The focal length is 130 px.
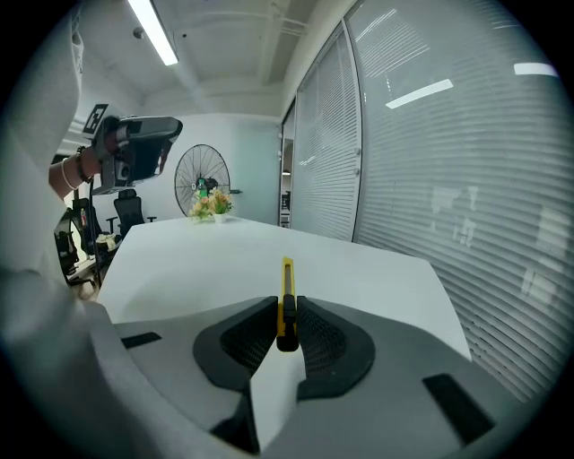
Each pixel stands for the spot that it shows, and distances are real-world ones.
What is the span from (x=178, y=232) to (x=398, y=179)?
2.808 ft

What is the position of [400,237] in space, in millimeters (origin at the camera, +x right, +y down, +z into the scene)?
(399, 28, 397)

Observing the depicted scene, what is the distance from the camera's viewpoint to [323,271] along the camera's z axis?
0.255m

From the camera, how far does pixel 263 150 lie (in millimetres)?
2172

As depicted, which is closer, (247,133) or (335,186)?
(335,186)

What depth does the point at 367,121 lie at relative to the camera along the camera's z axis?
1.559ft

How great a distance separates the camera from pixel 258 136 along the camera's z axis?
2097 millimetres

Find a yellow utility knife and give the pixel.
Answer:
[285,297]

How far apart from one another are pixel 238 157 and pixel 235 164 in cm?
13.4

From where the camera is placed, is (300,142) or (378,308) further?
(300,142)

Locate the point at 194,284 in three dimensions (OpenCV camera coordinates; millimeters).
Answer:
(-152, 91, 187)

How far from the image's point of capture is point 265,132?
6.888 feet

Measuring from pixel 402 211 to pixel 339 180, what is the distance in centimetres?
42.6

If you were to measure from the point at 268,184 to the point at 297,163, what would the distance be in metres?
1.036

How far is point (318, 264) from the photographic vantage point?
0.279 meters

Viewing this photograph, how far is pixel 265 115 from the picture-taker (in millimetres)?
2025

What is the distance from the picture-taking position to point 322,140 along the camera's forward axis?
0.892m

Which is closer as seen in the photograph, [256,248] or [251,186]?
[256,248]
